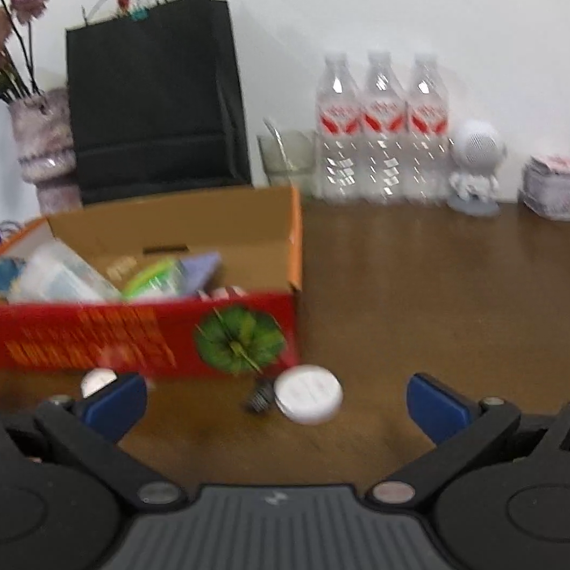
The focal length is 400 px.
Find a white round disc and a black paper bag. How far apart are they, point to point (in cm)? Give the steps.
White round disc: at (307, 391), depth ≈ 24.7 cm
Black paper bag: at (158, 122), depth ≈ 50.7 cm
Gap across the image ≈ 34.5 cm
Depth gap = 50.7 − 24.7 = 26.0 cm
Total distance = √(gap across the image² + depth gap²) = √(34.5² + 26.0²) = 43.2 cm
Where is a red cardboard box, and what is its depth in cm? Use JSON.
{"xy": [254, 226], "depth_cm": 45.8}
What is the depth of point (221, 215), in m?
0.454
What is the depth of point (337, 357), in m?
0.288
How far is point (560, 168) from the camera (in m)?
0.463
